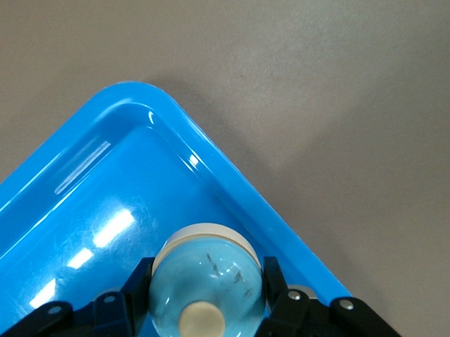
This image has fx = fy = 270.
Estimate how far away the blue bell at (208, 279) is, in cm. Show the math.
Actual span ≈ 5.3 cm
Endpoints: (151, 279), (262, 279)
Apparent span = 262 − 151 = 111 px
Distance = focal length × actual span ÷ apparent span = 270 × 5.3 ÷ 111 = 12.9 cm
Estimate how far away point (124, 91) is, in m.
0.166
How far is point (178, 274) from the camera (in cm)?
12.2
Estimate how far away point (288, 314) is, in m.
0.098
